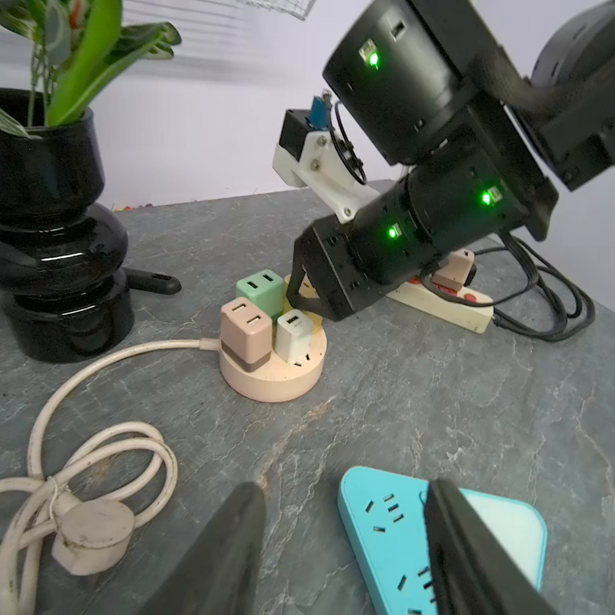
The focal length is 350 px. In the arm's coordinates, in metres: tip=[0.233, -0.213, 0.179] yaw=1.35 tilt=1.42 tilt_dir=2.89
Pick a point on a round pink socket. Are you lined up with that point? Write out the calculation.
Round pink socket: at (273, 384)
Where the gripper would land if lowered vertically: below the image
Gap right in the image: about -0.030 m
Gap up in the image: about 0.154 m
Image right, in the arm's axes = (cos(yaw), sin(yaw)) = (cos(1.35), sin(1.35)) = (0.219, 0.976)
Image up, in the arm's axes = (-sin(yaw), cos(yaw)) = (-0.976, 0.219)
Move = gap right * image right + gap up * image up = -0.030 * (0.219, 0.976) + 0.154 * (-0.976, 0.219) = (-0.157, 0.004) m
Goal = tip + move = (0.233, -0.213) + (-0.157, 0.004) = (0.076, -0.209) m
Length of the move = sqrt((-0.157)^2 + 0.004^2) = 0.157 m
Lined up (within 0.02 m)? 0.157 >= 0.02, so no
